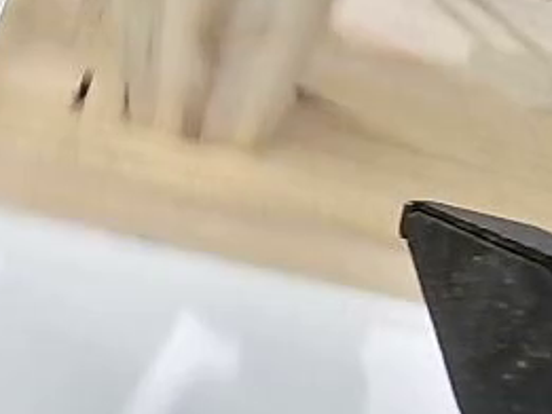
With the point at [248, 22] as zero, what's the depth of the point at [168, 140]? I need it in inches.
1.1

From the camera, how far is the point at [366, 180]? I need it in inches.
6.6

please estimate depth for the point at [58, 9]
I need it in inches.
6.5

